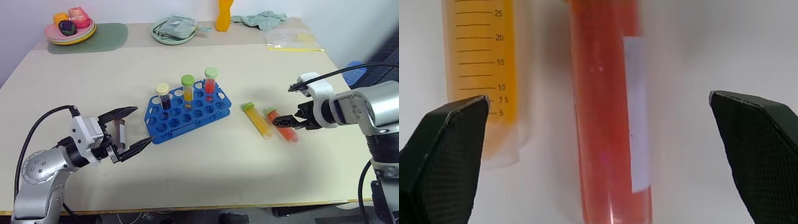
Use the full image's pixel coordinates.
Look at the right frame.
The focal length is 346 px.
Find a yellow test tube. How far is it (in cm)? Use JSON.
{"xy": [481, 12], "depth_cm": 13.3}
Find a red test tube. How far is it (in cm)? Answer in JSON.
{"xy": [609, 91], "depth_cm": 13.0}
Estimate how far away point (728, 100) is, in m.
0.093
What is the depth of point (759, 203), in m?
0.079
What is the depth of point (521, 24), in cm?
15.4
